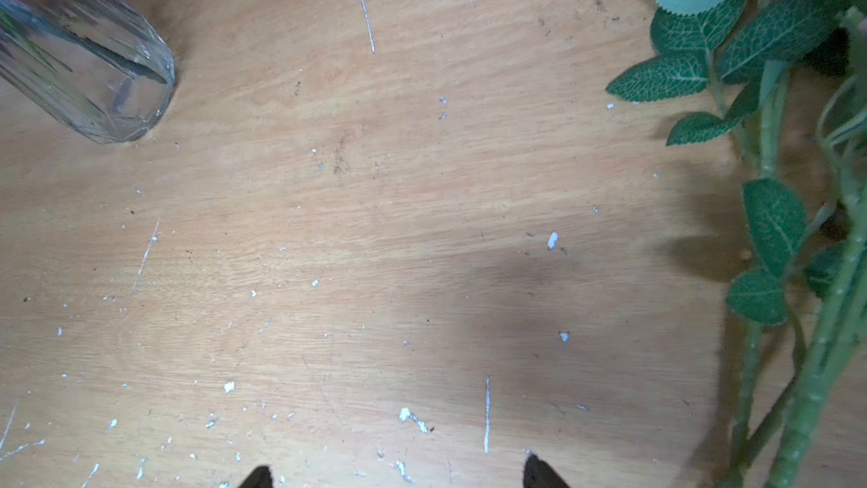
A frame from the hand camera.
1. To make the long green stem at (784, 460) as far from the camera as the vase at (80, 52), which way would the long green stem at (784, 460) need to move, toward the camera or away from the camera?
Away from the camera
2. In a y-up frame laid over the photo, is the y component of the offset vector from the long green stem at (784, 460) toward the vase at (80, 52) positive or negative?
Positive
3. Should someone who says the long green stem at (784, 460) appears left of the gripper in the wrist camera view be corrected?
Yes
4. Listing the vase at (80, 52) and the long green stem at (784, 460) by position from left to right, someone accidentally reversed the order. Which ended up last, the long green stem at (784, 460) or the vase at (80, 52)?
The vase
